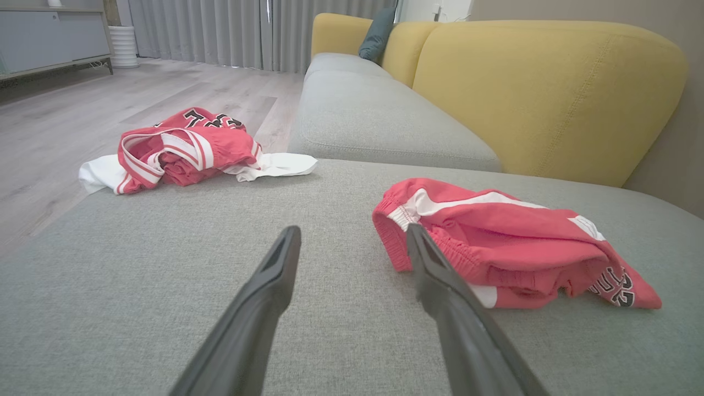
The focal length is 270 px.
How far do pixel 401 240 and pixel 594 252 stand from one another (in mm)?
148

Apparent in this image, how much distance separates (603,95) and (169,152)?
0.818 meters

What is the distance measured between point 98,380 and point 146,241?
0.127 m

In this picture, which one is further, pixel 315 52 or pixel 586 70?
pixel 315 52

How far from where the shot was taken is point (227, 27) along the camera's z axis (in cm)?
309.9

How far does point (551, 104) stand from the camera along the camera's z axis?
61.8 centimetres

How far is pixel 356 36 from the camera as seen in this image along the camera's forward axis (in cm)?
245.9

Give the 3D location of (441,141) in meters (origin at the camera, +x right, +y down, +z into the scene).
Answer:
(0.231, -0.176, 0.693)

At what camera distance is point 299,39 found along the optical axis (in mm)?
3258

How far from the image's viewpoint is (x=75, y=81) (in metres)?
1.987

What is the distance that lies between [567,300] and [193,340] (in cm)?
31.8

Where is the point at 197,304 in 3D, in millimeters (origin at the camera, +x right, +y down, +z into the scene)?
(-119, 73, 203)

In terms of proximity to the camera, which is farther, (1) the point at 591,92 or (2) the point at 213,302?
(1) the point at 591,92

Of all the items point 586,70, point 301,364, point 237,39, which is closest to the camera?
point 301,364

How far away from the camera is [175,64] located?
9.779ft

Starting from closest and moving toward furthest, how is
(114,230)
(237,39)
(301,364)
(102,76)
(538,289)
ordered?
(301,364) → (538,289) → (114,230) → (102,76) → (237,39)

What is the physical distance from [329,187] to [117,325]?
253mm

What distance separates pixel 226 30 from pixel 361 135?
3.483 metres

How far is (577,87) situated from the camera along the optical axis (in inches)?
22.47

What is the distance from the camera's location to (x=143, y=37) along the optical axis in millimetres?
3050

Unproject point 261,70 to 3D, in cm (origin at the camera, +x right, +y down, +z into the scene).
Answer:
(-113.6, -175.6, 334.0)

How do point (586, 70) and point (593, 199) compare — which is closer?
point (593, 199)

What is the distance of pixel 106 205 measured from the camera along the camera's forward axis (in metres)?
0.297
